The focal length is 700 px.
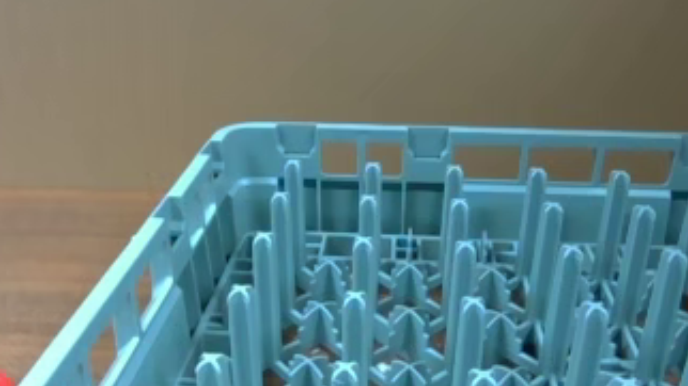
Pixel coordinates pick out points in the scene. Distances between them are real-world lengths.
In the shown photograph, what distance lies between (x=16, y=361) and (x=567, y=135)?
0.383 m

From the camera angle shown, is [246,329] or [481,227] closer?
[246,329]

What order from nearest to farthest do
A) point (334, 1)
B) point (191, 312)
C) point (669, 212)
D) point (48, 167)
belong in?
point (191, 312), point (669, 212), point (334, 1), point (48, 167)

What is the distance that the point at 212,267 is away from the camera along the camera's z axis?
0.454 metres

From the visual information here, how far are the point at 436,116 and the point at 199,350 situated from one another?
30.6 centimetres

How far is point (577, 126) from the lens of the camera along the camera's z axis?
1.988 ft

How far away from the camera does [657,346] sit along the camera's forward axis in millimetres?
386

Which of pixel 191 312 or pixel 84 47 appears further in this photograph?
pixel 84 47

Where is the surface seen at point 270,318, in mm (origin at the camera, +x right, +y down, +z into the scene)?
(-43, 73, 400)

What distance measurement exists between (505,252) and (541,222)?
56 millimetres

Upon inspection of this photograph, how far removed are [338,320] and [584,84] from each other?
31.3cm

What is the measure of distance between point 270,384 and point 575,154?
28.5cm

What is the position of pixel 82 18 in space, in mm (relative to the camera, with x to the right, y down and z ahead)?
(-222, -148, 590)

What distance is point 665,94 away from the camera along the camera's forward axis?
1.937 ft

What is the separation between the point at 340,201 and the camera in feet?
1.643

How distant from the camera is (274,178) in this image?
1.681ft

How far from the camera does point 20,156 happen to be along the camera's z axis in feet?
2.114

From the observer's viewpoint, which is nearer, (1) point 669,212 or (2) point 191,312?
(2) point 191,312

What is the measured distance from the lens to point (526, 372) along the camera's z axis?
407 millimetres

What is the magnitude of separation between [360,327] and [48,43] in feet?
1.345

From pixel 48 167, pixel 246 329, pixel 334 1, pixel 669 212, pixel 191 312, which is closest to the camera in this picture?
pixel 246 329

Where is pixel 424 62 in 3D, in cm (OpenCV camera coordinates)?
(6.8, -11.0, 59.1)

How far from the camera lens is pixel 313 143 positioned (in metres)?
0.500
